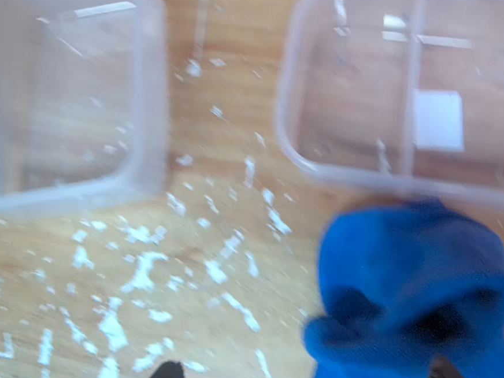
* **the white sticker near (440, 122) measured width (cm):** 3.7
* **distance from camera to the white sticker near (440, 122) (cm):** 30.2
